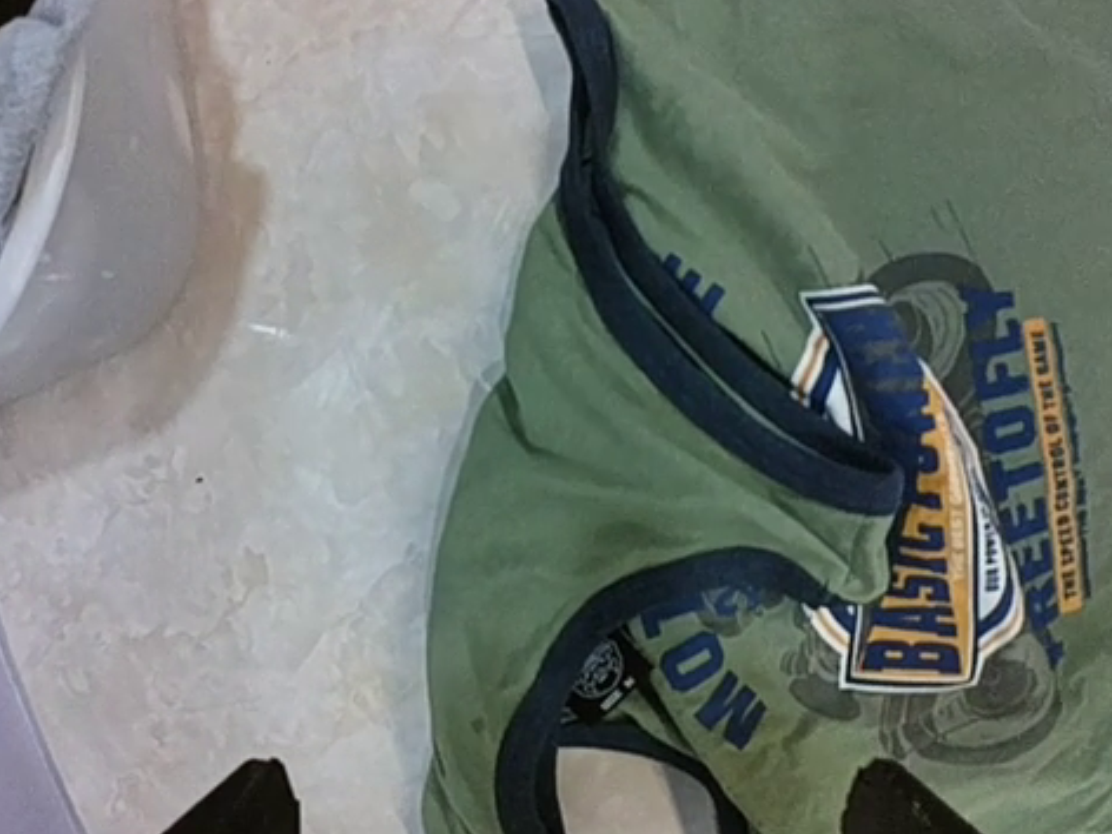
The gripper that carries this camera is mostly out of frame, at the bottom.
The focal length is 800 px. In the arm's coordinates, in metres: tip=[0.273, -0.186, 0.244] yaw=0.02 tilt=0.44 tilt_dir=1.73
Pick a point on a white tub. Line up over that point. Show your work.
White tub: pixel (97, 250)
Spot straight below the gripper: (604, 533)
Offset right in the image ≈ -0.179 m
Offset up in the image ≈ 0.105 m
Image right, in the arm's axes = (cos(yaw), sin(yaw)) = (cos(0.02), sin(0.02)) = (1.000, 0.020)
Image up, in the arm's axes = (-sin(yaw), cos(yaw)) = (-0.020, 1.000)
Move = offset right × image right + offset up × image up = -0.179 × (1.000, 0.020) + 0.105 × (-0.020, 1.000) = (-0.181, 0.101) m
Target = tip + move = (0.273, -0.186) + (-0.181, 0.101) = (0.092, -0.085) m
Distance to move = √((-0.181)² + 0.101²) = 0.207 m
Lined up already (within 0.02 m)? 0.207 ≥ 0.02, so no
